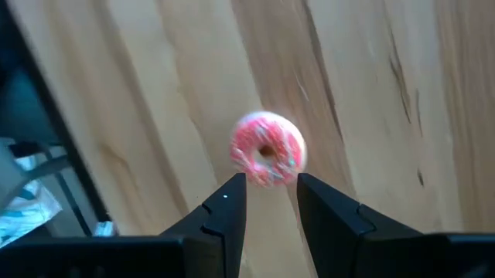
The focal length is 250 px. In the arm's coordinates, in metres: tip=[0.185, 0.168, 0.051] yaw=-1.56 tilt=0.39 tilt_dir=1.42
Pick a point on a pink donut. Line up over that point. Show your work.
Pink donut: at (267, 144)
Going straight down, the gripper lands at: (300, 146)
Gap right in the picture ~ -0.020 m
Gap up in the picture ~ 0.001 m
Picture right, in the arm's axes = (cos(yaw), sin(yaw)) = (cos(-1.56), sin(-1.56)) = (0.011, -1.000)
Picture up, in the arm's axes = (-sin(yaw), cos(yaw)) = (1.000, 0.011)
Move = gap right * picture right + gap up * picture up = -0.020 * (0.011, -1.000) + 0.001 * (1.000, 0.011) = (0.001, 0.020) m
Target = tip + move = (0.185, 0.168) + (0.001, 0.020) = (0.186, 0.188) m
Length of the move = sqrt(0.001**2 + 0.020**2) = 0.02002 m
Lined up already (within 0.02 m)? 0.02002 >= 0.02, so no
